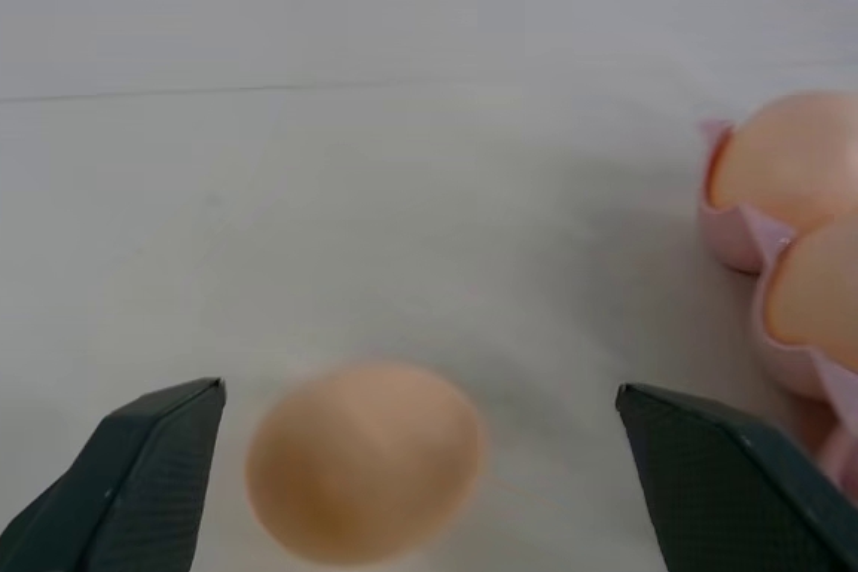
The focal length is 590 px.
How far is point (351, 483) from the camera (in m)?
0.110
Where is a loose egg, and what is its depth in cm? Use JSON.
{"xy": [363, 459], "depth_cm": 11.2}
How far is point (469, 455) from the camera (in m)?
0.120
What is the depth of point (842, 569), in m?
0.056
